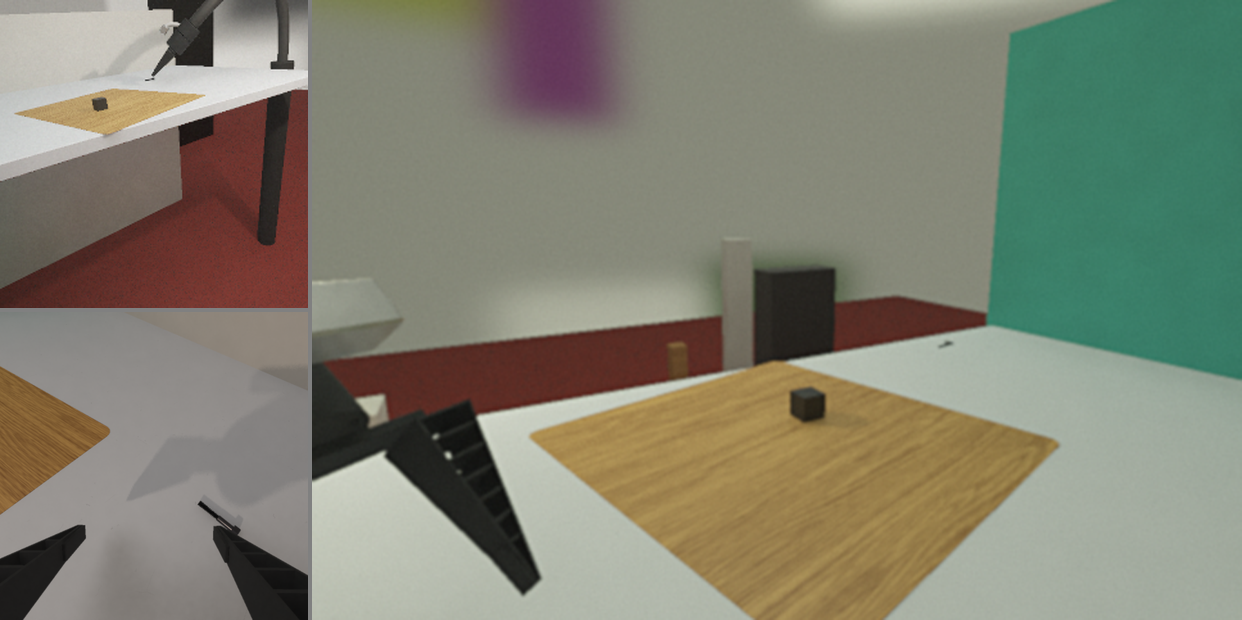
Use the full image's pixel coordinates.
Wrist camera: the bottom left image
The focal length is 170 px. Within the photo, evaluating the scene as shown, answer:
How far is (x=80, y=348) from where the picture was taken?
414mm

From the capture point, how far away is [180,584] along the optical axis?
0.14 m

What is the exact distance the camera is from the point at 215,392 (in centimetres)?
31.4

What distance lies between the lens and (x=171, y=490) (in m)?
0.19

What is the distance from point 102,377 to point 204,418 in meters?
0.21

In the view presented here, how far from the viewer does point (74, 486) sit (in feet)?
0.62

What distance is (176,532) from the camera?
160 mm

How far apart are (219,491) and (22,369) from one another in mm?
409

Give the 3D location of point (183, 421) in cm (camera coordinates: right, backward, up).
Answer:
(4.5, -26.0, 6.7)

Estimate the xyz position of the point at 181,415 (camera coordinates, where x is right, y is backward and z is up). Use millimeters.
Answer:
(43, -269, 78)

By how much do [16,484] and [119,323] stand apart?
1.932 feet

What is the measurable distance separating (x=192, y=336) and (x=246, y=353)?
16.5cm

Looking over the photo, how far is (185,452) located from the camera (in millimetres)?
221

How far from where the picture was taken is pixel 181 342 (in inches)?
18.52

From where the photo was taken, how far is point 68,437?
0.764ft

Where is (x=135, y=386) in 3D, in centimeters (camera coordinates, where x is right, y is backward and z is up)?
(-3.3, -31.7, 14.3)

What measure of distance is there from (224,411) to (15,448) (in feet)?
0.97
